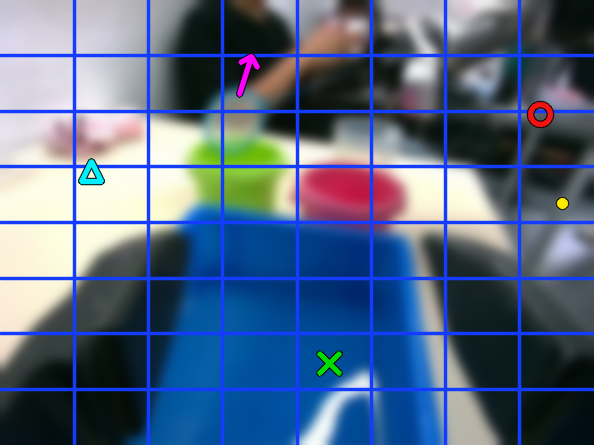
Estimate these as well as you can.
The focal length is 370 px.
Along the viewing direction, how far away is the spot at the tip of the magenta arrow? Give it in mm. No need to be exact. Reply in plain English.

Estimated at 995 mm.

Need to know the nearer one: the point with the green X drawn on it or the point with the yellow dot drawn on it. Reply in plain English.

Pretty sure it's the point with the green X drawn on it.

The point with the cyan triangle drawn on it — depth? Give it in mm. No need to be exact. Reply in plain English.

I'd say 563 mm.

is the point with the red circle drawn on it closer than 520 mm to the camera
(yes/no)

No.

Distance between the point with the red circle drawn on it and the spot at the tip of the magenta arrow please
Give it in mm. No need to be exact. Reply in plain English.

Roughly 881 mm in a straight line.

